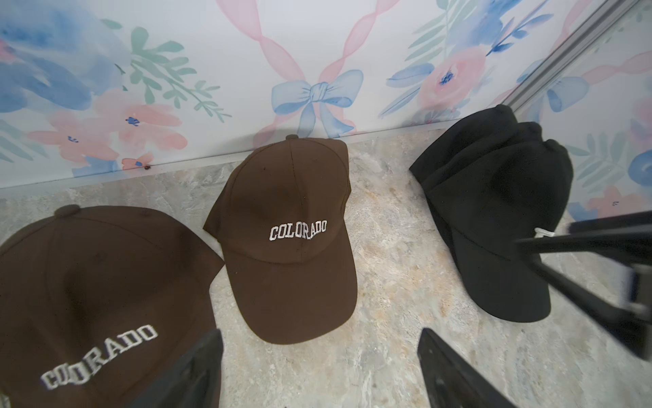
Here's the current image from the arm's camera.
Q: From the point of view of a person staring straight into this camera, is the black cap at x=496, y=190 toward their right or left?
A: left
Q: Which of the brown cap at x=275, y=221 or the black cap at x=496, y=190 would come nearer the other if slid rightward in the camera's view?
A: the brown cap
